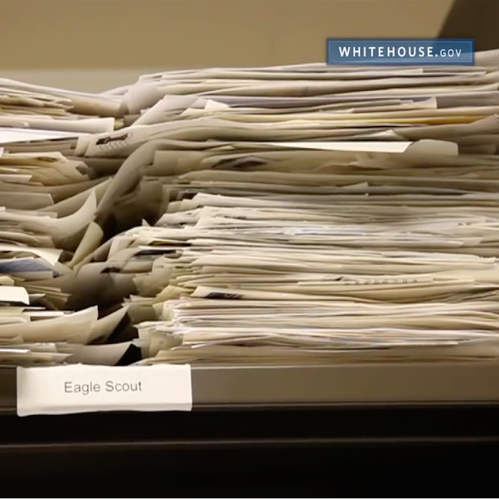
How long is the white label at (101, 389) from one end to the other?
4.1 inches

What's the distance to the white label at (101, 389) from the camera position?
25.1 inches

